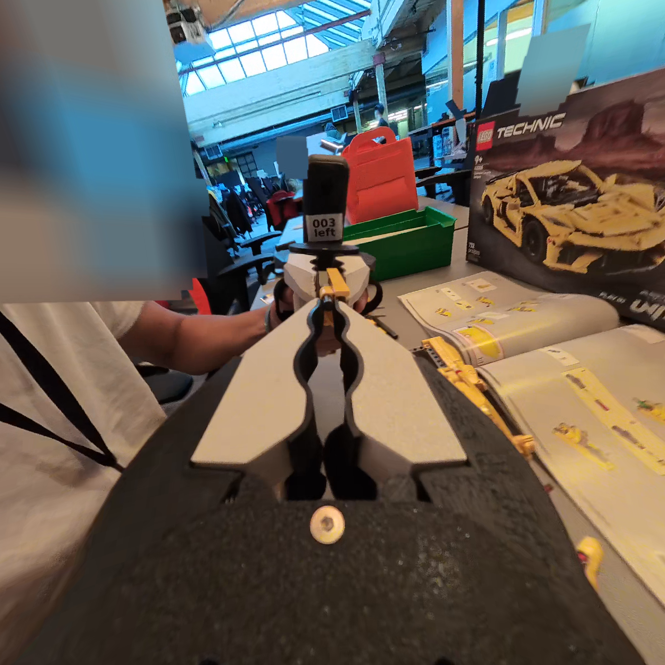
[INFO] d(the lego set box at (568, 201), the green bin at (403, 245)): 281 mm
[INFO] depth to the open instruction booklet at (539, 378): 288 mm
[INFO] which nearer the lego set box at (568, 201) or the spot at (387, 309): the lego set box at (568, 201)
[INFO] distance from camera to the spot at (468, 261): 633 mm
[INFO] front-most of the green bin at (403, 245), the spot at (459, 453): the spot at (459, 453)
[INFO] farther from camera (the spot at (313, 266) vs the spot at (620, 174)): the spot at (620, 174)
